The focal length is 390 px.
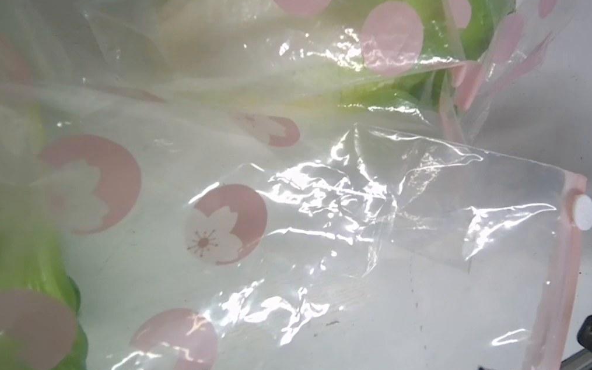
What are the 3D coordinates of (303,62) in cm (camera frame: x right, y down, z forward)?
(0.3, -4.2, 14.2)

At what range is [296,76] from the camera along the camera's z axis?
14.7 centimetres

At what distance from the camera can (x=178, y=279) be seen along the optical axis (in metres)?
0.230

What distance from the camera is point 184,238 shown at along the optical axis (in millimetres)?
228

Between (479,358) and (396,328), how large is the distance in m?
0.097

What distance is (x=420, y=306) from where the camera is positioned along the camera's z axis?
29.1 centimetres

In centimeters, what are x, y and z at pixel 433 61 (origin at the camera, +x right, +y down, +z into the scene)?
(5.6, -4.7, 15.3)

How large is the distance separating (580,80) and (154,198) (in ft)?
1.222

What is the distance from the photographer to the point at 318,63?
14.3 cm

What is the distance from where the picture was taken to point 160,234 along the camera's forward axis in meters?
0.224

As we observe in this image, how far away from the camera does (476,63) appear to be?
0.179 metres

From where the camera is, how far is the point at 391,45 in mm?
144

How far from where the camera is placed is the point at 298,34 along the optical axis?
0.448 ft

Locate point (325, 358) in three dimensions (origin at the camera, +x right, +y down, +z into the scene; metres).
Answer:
(0.021, 0.109, 0.266)
